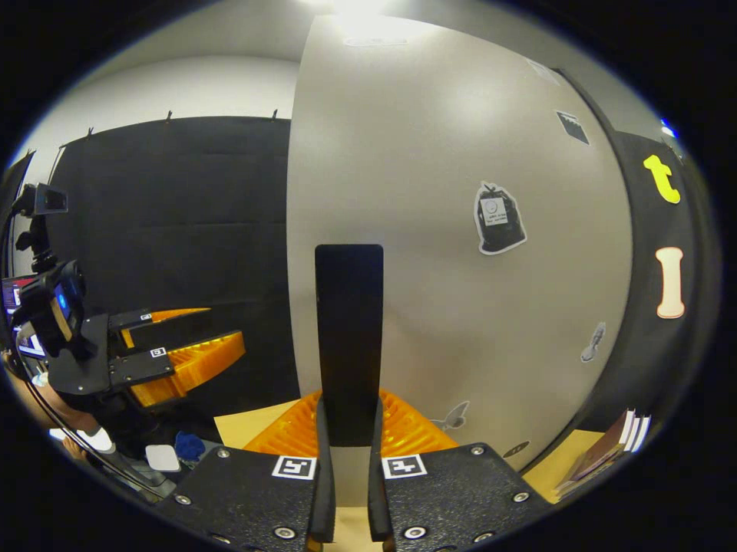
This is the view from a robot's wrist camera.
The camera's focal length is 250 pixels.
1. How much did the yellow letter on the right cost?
I can't tell its price from the photo.
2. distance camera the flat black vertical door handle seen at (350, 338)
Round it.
4 inches.
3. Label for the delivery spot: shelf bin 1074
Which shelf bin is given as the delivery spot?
Shelf bin 1074
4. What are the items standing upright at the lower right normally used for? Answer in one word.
Reading
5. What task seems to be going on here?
Gripping a flat black object
